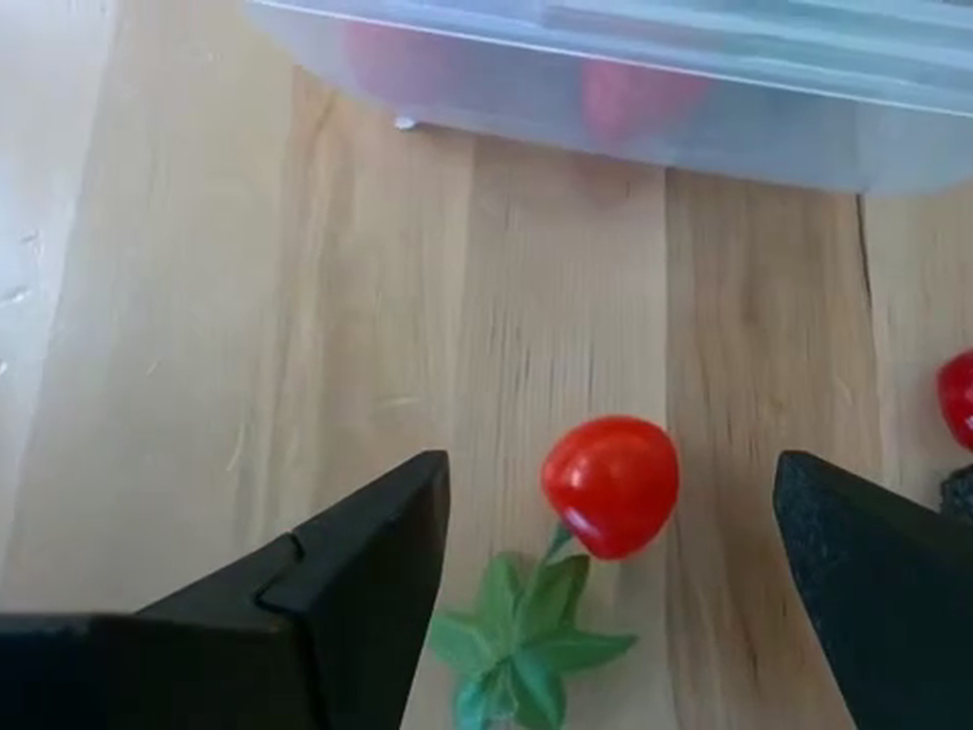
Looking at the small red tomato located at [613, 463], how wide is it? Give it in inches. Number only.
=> 0.9
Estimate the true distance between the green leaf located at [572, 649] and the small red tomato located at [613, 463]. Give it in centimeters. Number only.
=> 3.4
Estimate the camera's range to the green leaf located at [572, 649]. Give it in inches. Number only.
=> 4.6
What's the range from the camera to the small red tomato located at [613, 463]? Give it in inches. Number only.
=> 4.6
